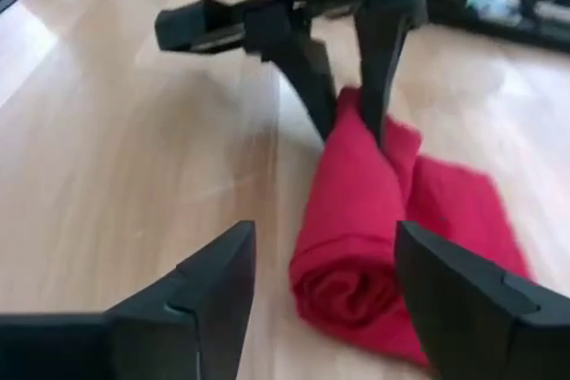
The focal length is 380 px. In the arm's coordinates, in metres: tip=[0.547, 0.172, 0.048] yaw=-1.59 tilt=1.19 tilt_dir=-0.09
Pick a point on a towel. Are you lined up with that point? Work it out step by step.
Towel: pixel (365, 317)
Where the gripper would land if lowered straight down: (299, 307)
Offset right in the image ≈ 0.024 m
Offset up in the image ≈ -0.002 m
Image right, in the arm's axes = (cos(yaw), sin(yaw)) = (cos(-1.59), sin(-1.59)) = (-0.019, -1.000)
Image up, in the arm's axes = (-sin(yaw), cos(yaw)) = (1.000, -0.019)
Move = offset right * image right + offset up * image up = 0.024 * (-0.019, -1.000) + (-0.002) * (1.000, -0.019) = (-0.002, -0.024) m
Target = tip + move = (0.547, 0.172) + (-0.002, -0.024) = (0.545, 0.148) m
Distance to move = sqrt((-0.002)^2 + (-0.024)^2) = 0.024 m
Lined up (within 0.02 m)? 0.024 >= 0.02, so no
